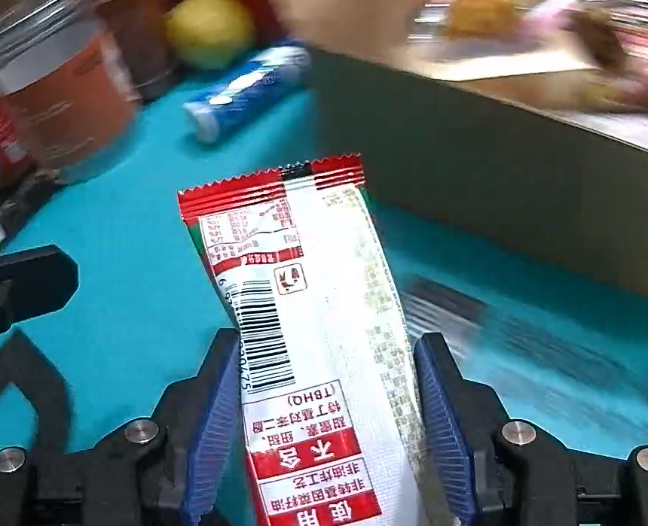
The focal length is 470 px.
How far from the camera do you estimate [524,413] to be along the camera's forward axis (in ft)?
0.528

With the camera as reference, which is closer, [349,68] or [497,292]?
[349,68]

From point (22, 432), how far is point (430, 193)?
0.219 metres

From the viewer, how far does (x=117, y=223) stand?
0.784ft

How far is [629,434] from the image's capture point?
14.7 centimetres

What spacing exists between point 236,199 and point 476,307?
0.368 ft

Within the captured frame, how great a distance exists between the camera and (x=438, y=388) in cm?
9.4

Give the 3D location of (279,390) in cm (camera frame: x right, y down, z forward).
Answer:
(-1.1, 3.2, 11.2)

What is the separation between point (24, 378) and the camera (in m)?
0.189

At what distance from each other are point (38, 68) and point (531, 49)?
0.865 ft

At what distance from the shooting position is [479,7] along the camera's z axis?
0.707ft

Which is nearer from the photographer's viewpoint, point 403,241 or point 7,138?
point 403,241

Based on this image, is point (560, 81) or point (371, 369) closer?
point (371, 369)

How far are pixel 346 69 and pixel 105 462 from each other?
0.150 meters

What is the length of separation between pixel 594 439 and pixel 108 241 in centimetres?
24.9

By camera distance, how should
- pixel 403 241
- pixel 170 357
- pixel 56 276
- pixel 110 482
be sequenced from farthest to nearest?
pixel 403 241, pixel 170 357, pixel 56 276, pixel 110 482

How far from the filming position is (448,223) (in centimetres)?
21.1

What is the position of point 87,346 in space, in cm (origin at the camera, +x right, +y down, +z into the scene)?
(-11.2, 4.2, 19.8)

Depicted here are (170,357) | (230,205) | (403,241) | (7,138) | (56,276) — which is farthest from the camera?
(7,138)

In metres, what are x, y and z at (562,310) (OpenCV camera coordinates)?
(0.103, 0.022, 0.182)

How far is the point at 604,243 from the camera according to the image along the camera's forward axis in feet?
0.541

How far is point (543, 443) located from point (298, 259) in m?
0.079

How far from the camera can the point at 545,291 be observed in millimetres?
188
